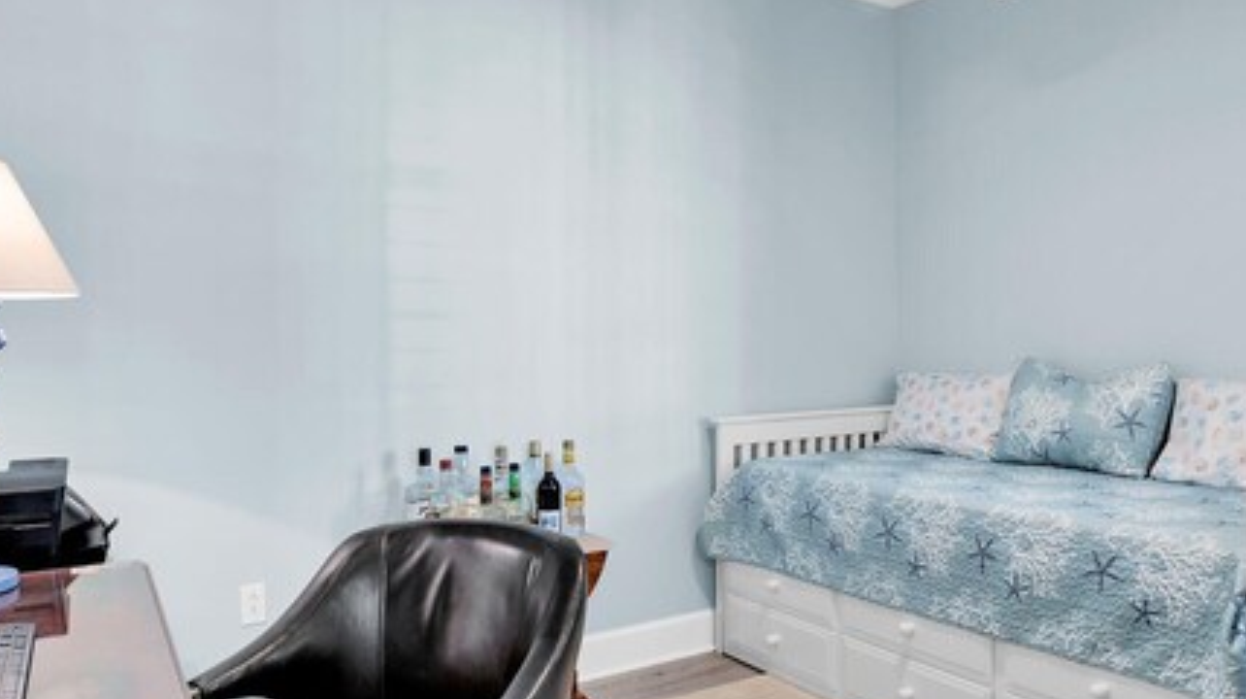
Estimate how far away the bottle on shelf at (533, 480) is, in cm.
320.7
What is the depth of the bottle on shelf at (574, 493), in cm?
323.0
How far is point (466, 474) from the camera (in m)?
3.082
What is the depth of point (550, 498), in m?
3.104
